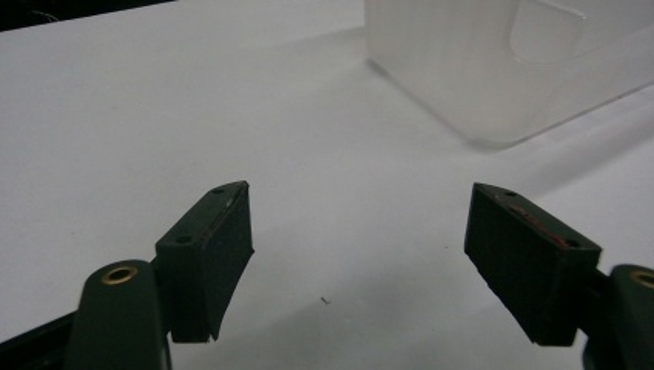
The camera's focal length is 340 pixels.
Give a pixel on the tray, and its distance along the optical axis in centimeters.
column 494, row 70, 14.7 cm

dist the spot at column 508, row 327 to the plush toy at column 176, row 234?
I can't tell, because I don't see any plush toy.

Give the 3D distance separating the spot at column 284, row 343 and the spot at column 304, row 173.
I get 8.2 cm.

